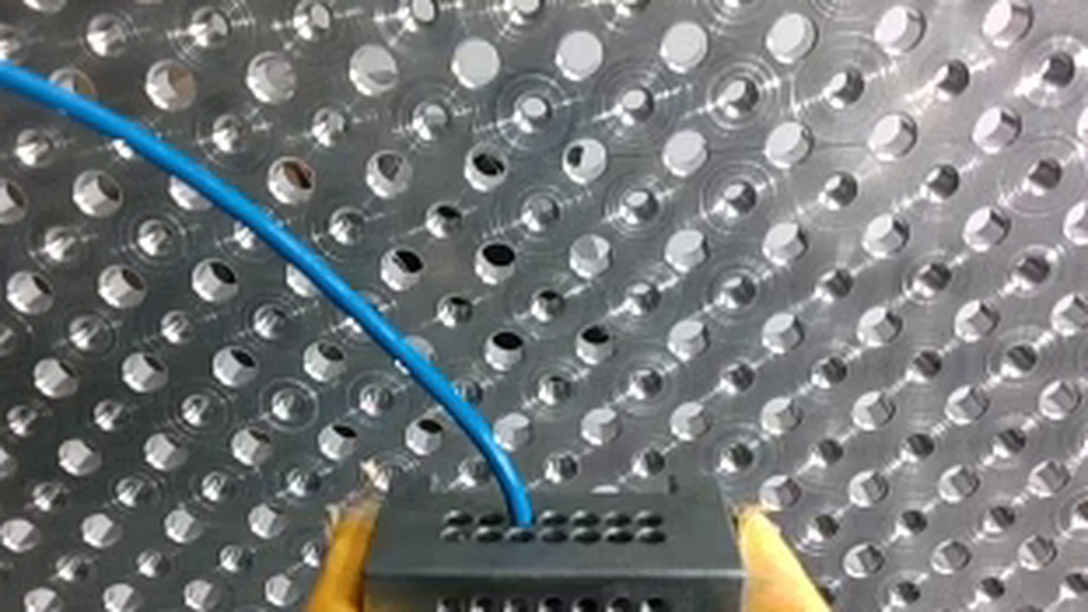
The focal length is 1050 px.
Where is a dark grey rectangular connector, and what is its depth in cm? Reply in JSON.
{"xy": [599, 582], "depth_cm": 11.3}
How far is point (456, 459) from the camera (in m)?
0.243
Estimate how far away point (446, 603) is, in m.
0.116
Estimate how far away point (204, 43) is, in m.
0.204
